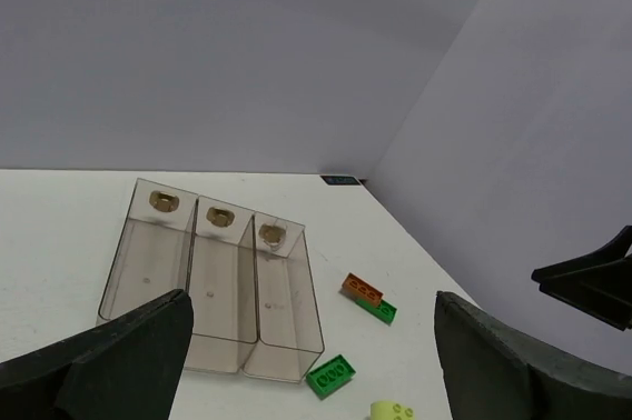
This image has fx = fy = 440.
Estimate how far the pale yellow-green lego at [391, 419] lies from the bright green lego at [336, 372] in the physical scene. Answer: 3 inches
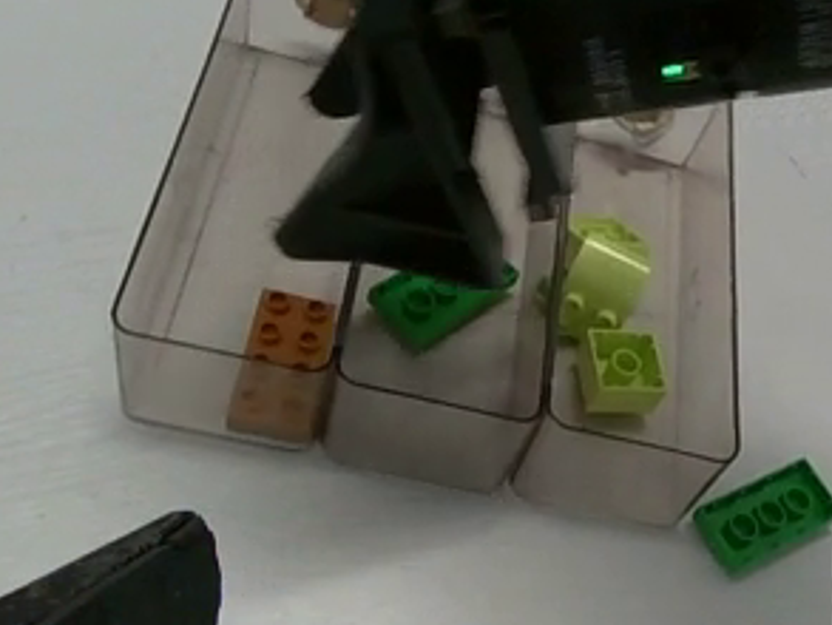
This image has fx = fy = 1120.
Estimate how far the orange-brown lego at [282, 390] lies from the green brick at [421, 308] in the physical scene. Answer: 4 inches
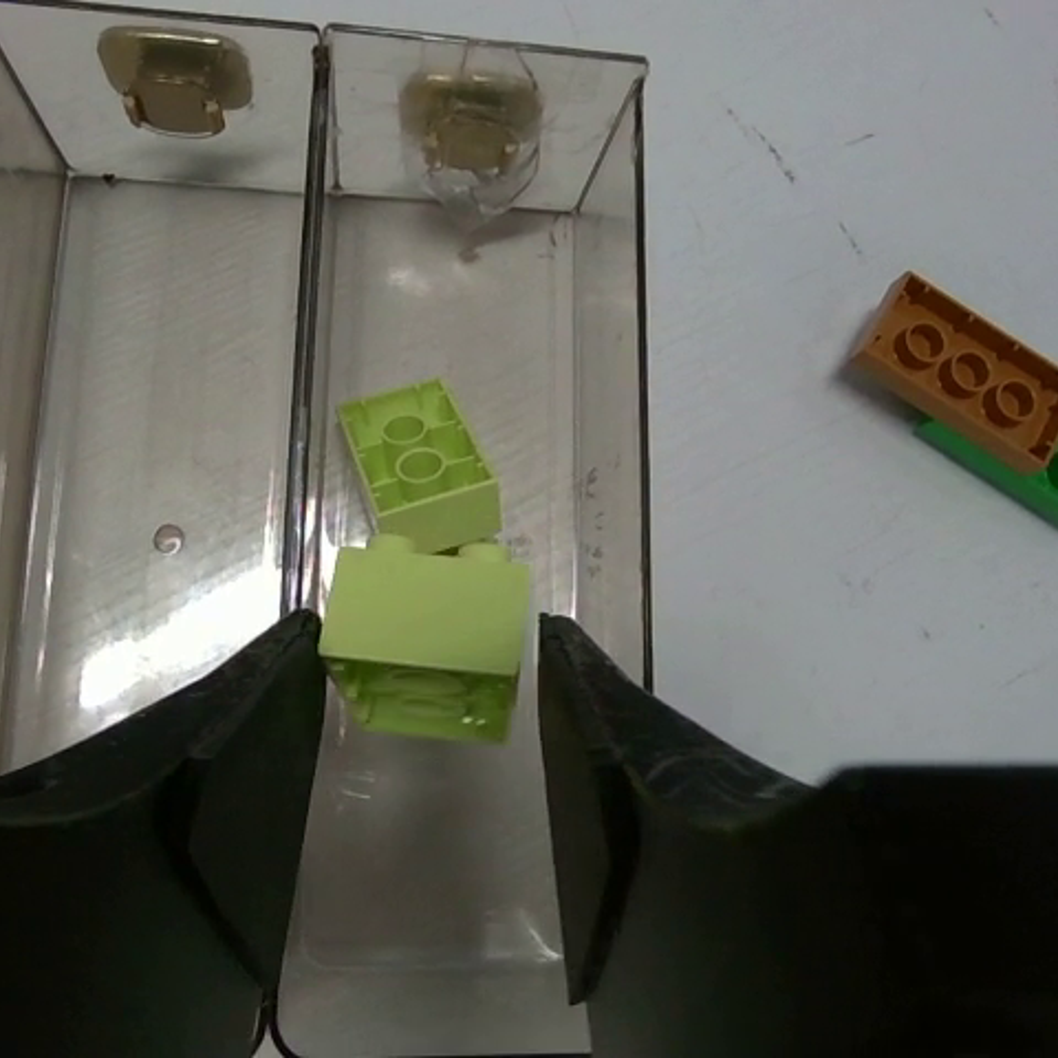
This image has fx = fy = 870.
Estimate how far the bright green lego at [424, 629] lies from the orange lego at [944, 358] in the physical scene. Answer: 8 inches
